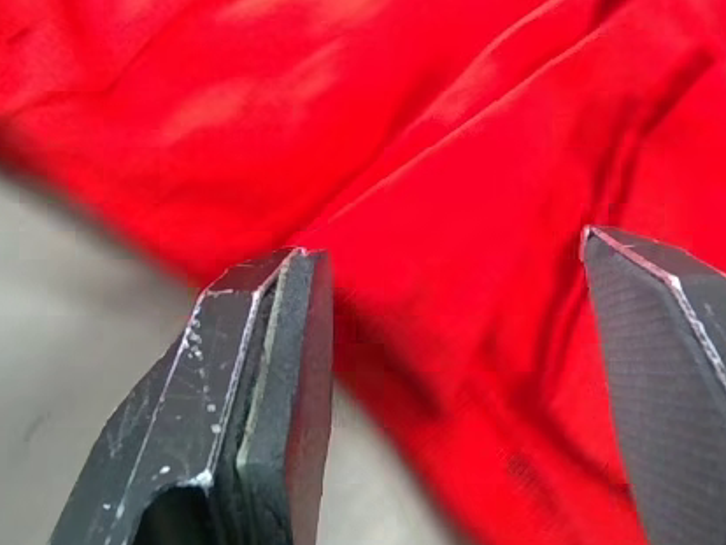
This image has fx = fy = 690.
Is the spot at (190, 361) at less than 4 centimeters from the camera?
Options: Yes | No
No
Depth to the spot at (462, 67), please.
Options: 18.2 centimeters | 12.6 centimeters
12.6 centimeters
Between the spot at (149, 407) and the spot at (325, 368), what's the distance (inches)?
0.9 inches
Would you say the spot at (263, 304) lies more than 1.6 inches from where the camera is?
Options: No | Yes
Yes
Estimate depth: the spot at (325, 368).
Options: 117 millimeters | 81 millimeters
81 millimeters
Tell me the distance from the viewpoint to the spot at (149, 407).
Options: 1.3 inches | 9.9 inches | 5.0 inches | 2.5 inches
2.5 inches
